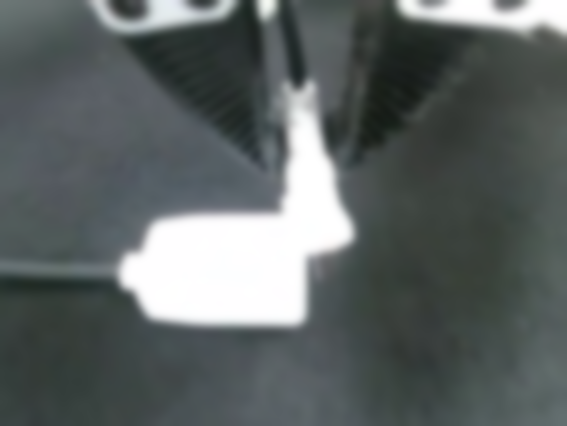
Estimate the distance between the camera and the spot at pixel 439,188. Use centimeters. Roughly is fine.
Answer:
18
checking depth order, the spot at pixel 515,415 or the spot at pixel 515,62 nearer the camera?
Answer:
spot at pixel 515,415
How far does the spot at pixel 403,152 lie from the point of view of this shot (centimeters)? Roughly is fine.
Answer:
20
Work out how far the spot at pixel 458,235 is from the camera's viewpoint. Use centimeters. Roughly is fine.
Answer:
17
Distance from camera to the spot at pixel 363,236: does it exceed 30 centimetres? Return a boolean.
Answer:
False
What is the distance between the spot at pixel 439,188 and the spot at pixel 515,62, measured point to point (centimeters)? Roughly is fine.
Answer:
11
